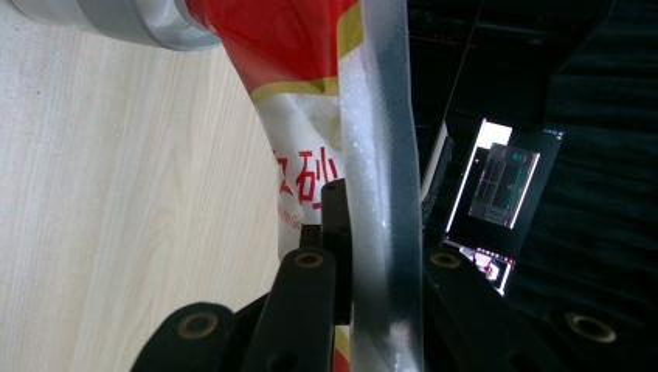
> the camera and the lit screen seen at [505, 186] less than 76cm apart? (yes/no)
no
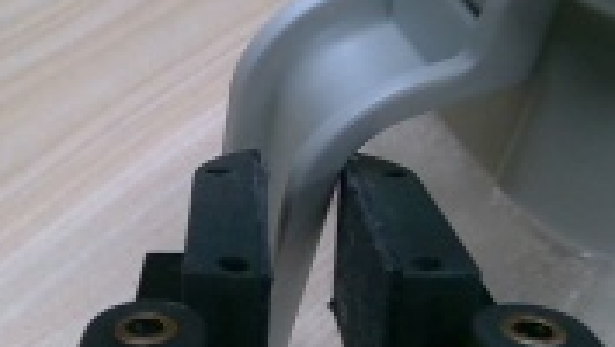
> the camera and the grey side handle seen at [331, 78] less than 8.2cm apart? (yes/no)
no
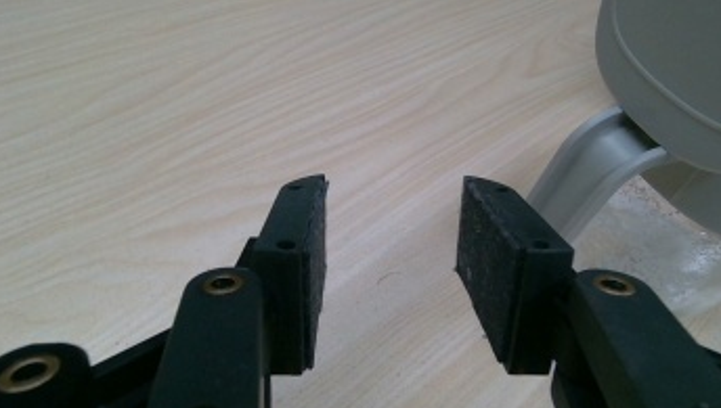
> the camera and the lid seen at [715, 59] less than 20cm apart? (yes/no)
yes
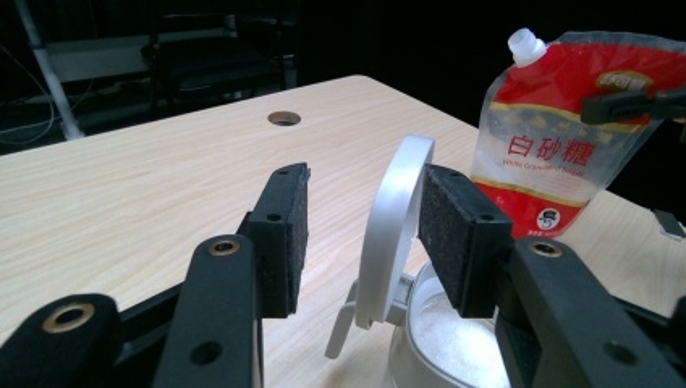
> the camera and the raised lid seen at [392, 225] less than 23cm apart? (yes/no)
yes
